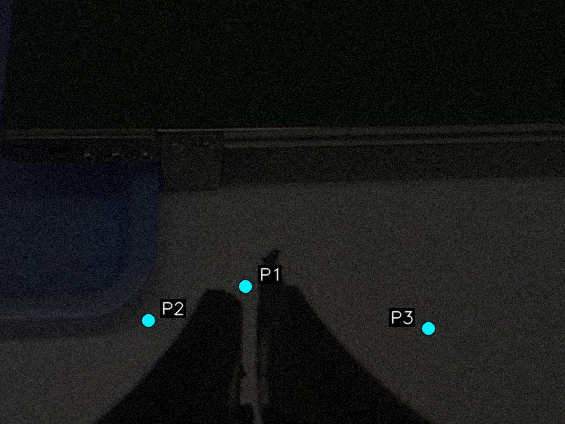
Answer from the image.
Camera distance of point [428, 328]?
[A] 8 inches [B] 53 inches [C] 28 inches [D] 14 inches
[D]

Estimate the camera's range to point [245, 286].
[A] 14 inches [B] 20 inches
[A]

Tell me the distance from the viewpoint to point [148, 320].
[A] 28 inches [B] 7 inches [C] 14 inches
[C]

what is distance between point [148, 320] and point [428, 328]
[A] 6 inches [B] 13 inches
[A]

